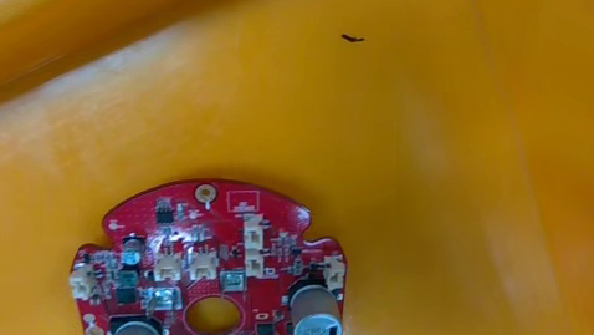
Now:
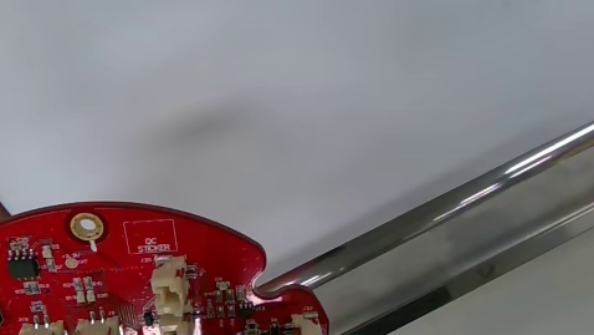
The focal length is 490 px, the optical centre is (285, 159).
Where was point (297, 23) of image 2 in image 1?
out of view
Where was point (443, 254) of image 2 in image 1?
out of view
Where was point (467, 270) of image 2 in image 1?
out of view
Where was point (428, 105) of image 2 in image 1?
out of view
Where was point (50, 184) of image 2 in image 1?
out of view
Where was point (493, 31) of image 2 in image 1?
out of view
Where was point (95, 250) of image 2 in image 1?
moved
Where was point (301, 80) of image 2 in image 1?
out of view
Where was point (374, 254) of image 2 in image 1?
out of view
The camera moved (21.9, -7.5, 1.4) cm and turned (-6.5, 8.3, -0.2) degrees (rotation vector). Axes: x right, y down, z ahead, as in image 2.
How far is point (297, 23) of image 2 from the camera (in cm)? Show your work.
In image 1: out of view, so can't triangulate
Depth by eye ≈ 16.1 cm
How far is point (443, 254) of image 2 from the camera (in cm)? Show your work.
In image 1: out of view, so can't triangulate
Depth by eye ≈ 18.9 cm
